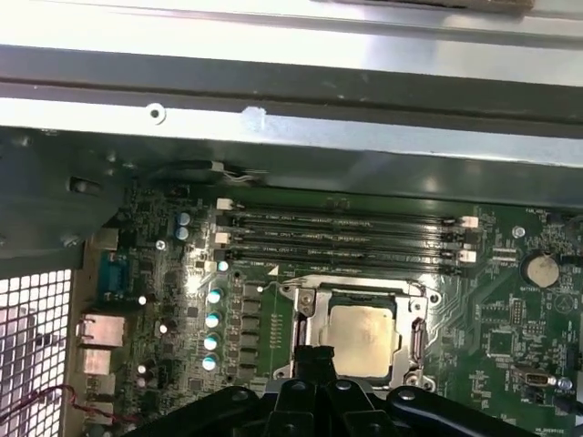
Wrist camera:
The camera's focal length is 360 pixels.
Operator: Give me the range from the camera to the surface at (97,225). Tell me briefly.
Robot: In camera coordinates, the surface at (97,225) has a depth of 17.7cm.
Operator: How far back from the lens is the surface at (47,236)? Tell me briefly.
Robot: From where the picture was taken, the surface at (47,236) is about 14.9cm away.
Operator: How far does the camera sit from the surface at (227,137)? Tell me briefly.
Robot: The distance from the camera to the surface at (227,137) is 8.3cm.
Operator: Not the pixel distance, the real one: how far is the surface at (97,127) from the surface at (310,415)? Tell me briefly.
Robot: Between the surface at (97,127) and the surface at (310,415), the distance is 9.0cm.
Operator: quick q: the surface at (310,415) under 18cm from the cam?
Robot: yes
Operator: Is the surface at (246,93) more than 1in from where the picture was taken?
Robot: yes
